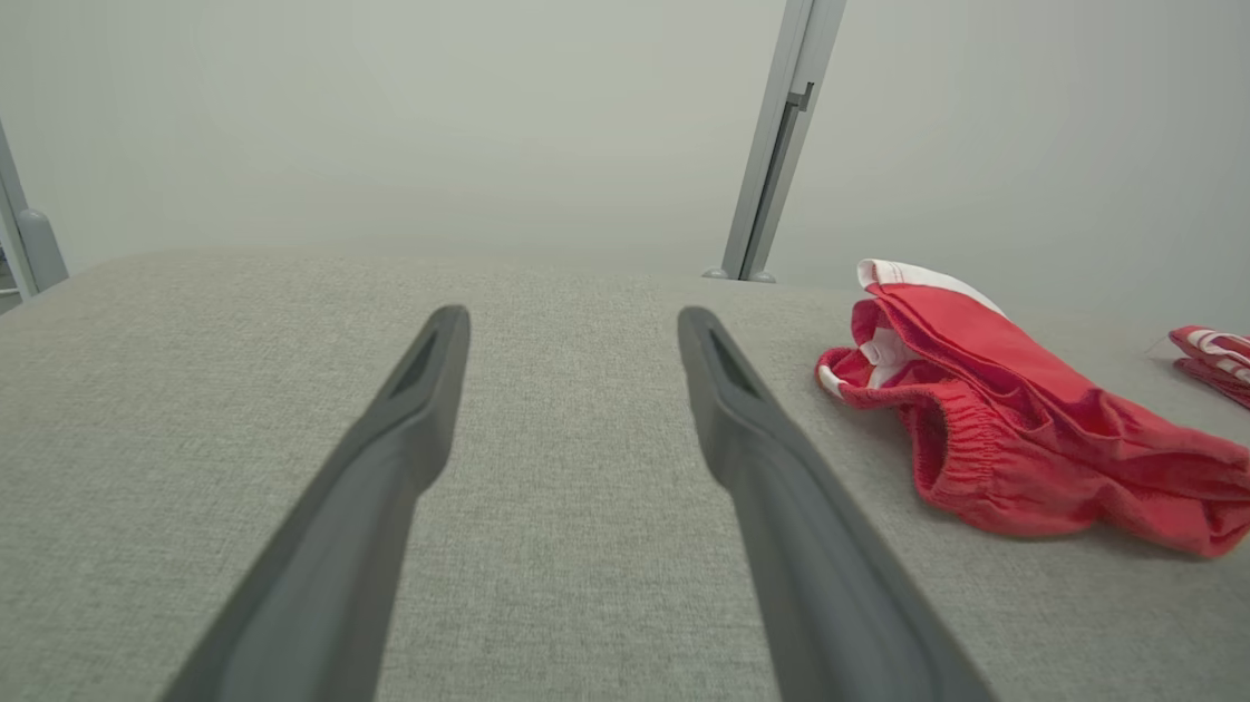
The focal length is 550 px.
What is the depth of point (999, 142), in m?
0.697
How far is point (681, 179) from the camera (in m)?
0.724
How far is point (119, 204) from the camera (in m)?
0.751
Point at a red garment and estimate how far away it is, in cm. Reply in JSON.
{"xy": [1044, 455], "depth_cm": 21.6}
